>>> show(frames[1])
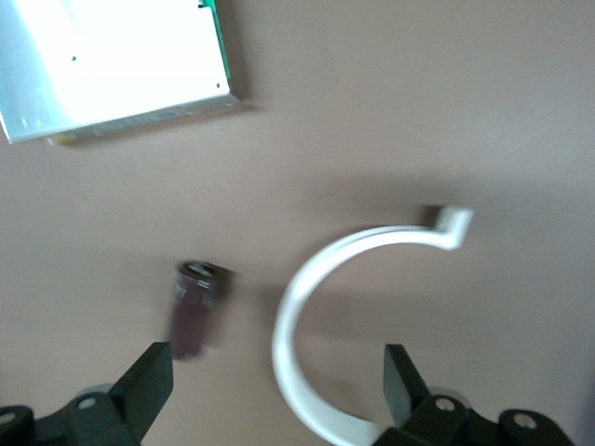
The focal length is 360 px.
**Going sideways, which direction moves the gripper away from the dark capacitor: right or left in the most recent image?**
right

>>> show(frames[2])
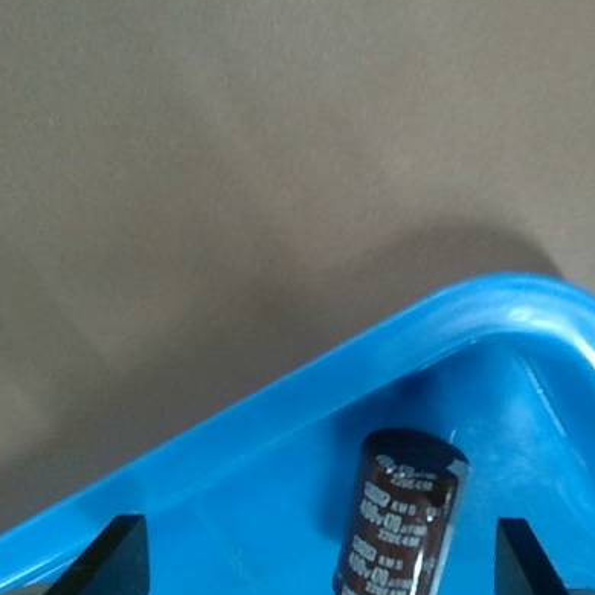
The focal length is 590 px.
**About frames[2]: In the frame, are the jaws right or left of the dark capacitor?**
left

